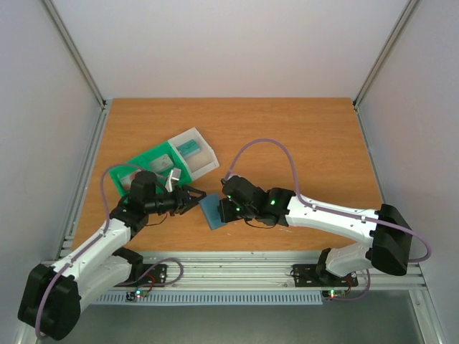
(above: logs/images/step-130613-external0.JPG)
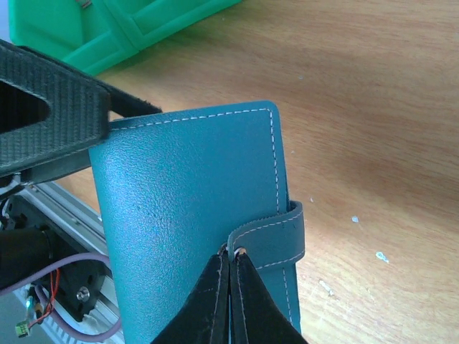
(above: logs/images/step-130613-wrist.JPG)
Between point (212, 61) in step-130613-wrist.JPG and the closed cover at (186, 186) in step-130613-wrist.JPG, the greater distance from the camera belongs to point (212, 61) in step-130613-wrist.JPG.
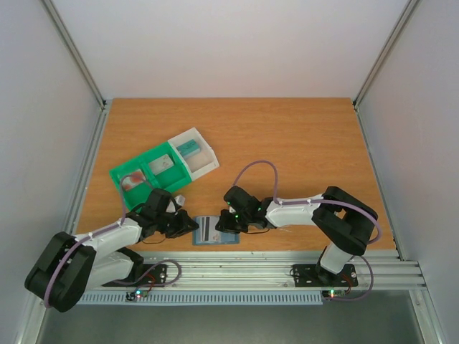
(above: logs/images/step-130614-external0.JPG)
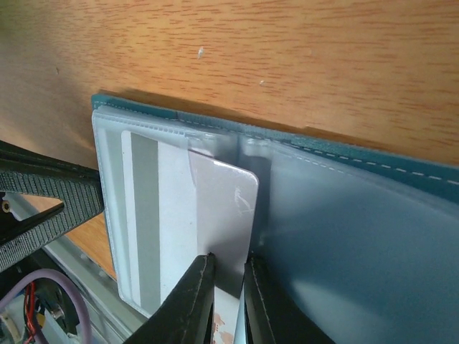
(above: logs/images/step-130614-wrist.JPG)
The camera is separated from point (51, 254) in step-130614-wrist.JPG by 255 mm.
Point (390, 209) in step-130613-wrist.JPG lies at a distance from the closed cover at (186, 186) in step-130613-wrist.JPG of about 162 mm.
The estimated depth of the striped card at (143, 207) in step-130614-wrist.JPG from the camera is 105 mm.
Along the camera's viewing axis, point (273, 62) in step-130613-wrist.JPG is 239 mm out.
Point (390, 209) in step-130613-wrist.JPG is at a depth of 194 mm.
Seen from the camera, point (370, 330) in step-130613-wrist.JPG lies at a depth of 194 mm.
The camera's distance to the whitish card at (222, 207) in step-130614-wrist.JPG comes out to 83 mm.
